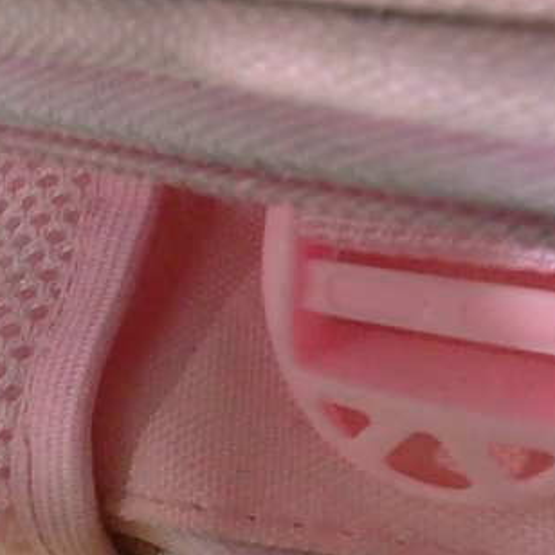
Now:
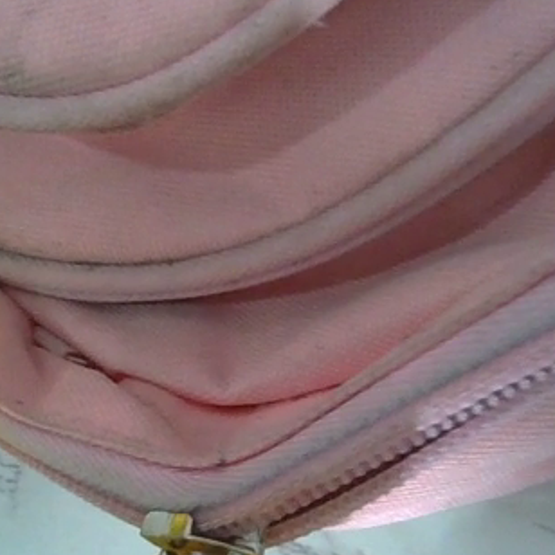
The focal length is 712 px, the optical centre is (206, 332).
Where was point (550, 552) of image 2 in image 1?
out of view
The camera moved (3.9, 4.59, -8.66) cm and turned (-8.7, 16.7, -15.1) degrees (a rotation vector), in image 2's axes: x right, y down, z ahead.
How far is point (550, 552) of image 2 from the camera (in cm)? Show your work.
Same point in image 1: out of view, so can't triangulate
Depth by eye ≈ 13.8 cm
